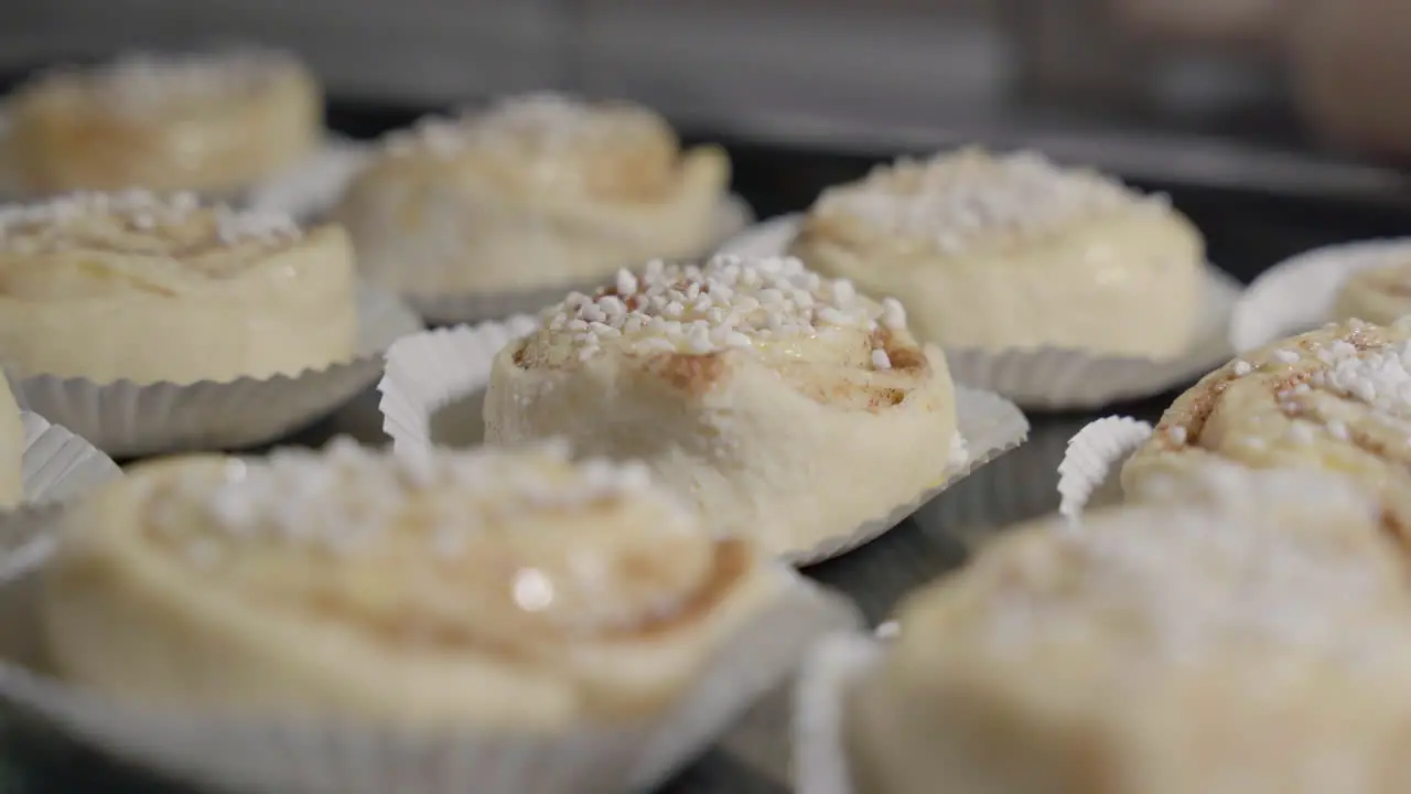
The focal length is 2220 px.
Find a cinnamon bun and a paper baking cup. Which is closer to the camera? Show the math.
Cinnamon bun: pixel (398, 588), depth ≈ 23.9 cm
Paper baking cup: pixel (469, 377), depth ≈ 36.5 cm
Compare the depths: 23.9 < 36.5
Answer: cinnamon bun
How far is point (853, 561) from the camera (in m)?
0.320
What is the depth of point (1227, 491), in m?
0.253
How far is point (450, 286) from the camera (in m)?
0.446
